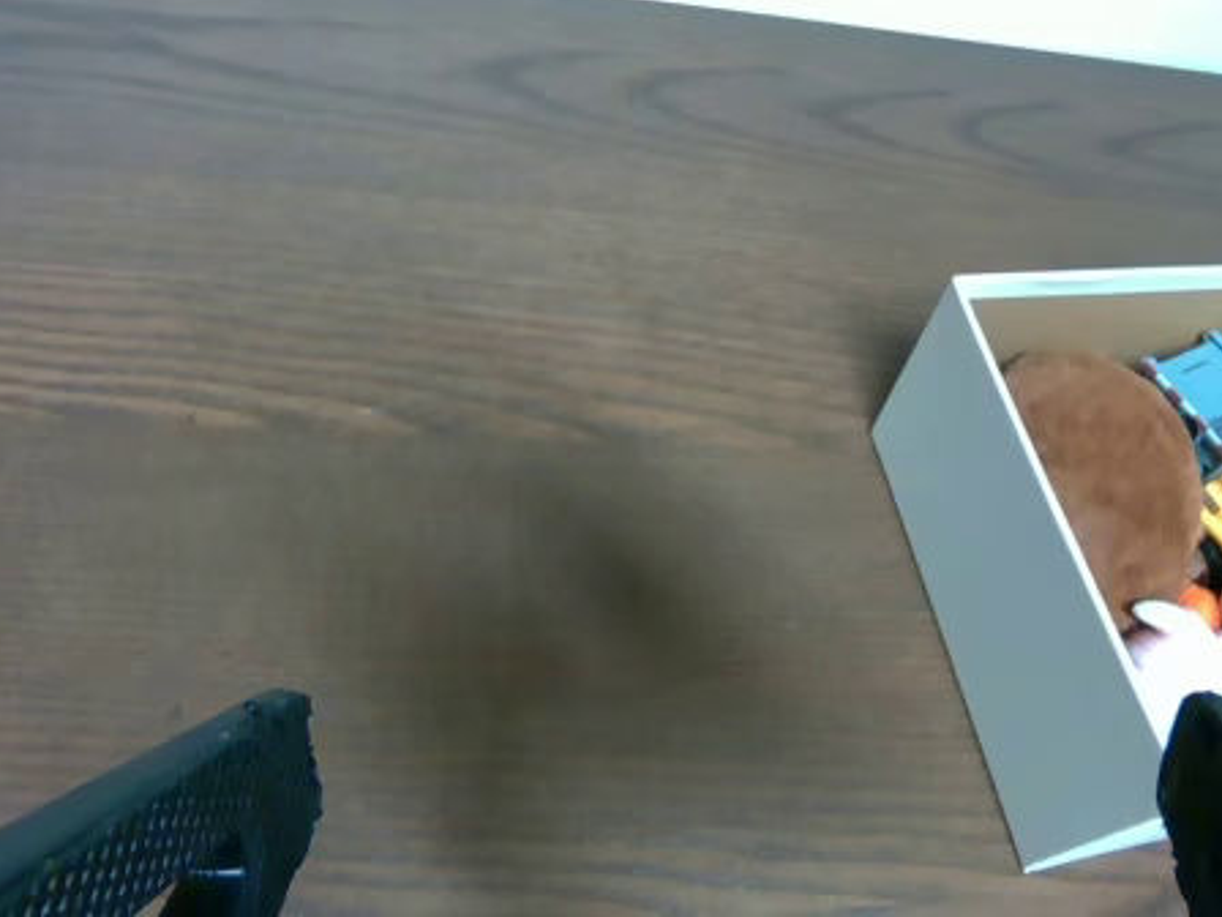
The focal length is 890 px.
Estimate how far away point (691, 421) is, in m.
0.388
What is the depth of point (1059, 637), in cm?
27.2
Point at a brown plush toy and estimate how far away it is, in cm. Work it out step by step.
Location: (1106, 427)
Edges: (1071, 353), (1180, 592)
Size in the image = √((1180 − 1071)² + (592 − 353)²) = 263 px
Real size ≈ 9.4 cm
Depth = focal length × real size / size in the image = 890 × 9.4 / 263 = 31.8 cm
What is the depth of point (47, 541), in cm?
31.1
